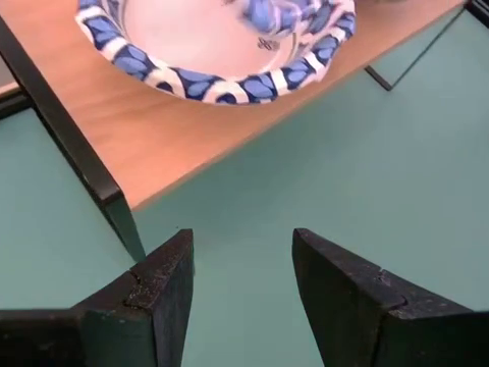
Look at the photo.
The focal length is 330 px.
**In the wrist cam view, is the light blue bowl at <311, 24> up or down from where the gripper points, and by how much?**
A correction of 3.3 inches up.

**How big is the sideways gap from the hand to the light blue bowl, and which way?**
I'd say 2.3 inches to the right.

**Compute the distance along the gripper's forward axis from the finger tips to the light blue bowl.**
6.4 inches or so.

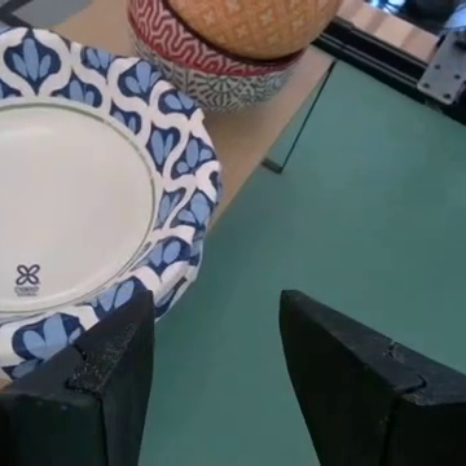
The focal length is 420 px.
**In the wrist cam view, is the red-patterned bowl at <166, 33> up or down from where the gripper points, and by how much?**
A correction of 3.3 inches up.

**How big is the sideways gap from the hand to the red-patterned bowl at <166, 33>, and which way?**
I'd say 0.7 inches to the left.

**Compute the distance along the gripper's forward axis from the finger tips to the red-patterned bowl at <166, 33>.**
6.6 inches or so.

